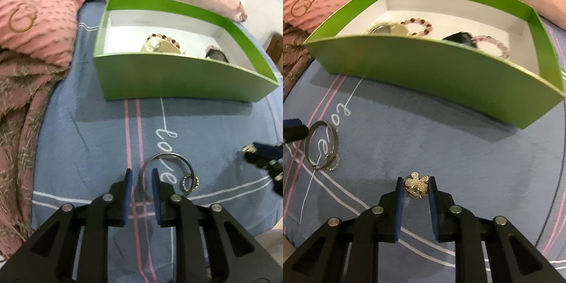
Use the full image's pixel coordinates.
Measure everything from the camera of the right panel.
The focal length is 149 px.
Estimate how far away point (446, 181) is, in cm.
13.3
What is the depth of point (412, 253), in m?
0.12
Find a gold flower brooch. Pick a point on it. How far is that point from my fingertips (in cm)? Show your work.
Where the fingertips would meet: at (418, 185), depth ≈ 12.9 cm
Gold flower brooch: at (416, 184), depth ≈ 12.5 cm
Ahead = object depth - fingertip depth = 12.5 - 12.9 = -0.4 cm
Right of the fingertips ≈ -0.2 cm
Down from the fingertips ≈ -0.2 cm
Straight-line distance = √(ahead² + right² + down²) = √((-0.4)² + (-0.2)² + (-0.2)²) = 0.5 cm
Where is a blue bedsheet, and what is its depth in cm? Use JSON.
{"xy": [480, 168], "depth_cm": 13.2}
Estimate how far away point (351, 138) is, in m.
0.15
